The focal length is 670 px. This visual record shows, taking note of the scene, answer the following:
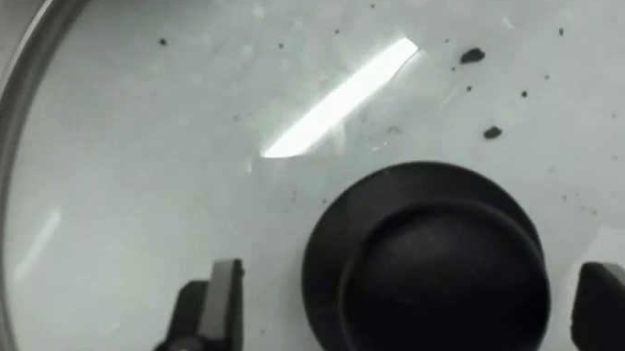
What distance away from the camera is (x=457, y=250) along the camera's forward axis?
0.528 feet

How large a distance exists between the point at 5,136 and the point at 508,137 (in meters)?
0.152

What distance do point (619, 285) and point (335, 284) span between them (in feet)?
0.215

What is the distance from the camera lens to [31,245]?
20.3 centimetres

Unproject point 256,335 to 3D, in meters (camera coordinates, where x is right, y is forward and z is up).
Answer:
(-0.018, 0.207, -0.050)

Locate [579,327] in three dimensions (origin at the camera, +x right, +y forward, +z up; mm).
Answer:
(63, 161, -36)

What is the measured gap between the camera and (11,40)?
20.0 cm

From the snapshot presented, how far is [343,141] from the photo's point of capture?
8.07 inches

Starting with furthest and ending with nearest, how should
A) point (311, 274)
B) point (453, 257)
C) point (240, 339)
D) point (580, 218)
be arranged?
point (580, 218) → point (311, 274) → point (453, 257) → point (240, 339)

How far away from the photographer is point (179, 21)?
0.661ft

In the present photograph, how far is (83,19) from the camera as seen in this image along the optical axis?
0.657 feet

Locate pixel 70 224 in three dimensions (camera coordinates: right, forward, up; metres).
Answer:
(-0.075, 0.203, -0.015)

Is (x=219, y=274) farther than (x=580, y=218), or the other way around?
(x=580, y=218)

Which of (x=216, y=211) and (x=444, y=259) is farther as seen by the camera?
(x=216, y=211)

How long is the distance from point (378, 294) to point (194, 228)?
2.71 inches

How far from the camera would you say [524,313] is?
0.162 metres

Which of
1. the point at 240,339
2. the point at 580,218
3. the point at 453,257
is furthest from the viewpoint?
the point at 580,218

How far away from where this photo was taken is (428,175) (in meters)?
0.190

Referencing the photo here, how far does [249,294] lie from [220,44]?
77 millimetres

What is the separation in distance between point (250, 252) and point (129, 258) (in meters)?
0.037

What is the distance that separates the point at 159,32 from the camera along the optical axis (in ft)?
0.661

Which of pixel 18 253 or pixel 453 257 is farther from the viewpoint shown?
pixel 18 253

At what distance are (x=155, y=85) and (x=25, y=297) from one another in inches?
3.06
